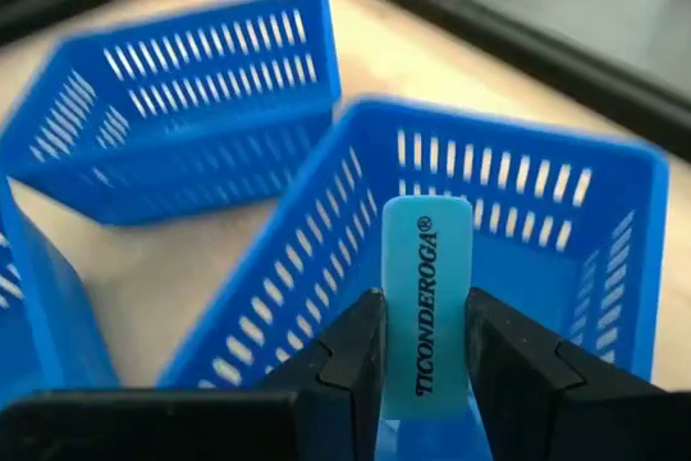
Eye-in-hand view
Estimate how far from the lens the light-blue eraser is. (Unit: millimeters)
=> 94 millimeters
Determine whether the light-blue eraser is narrower than 7 millimeters. (yes/no)
=> No
Compute the real length of the light-blue eraser. (Unit: millimeters)
=> 51 millimeters
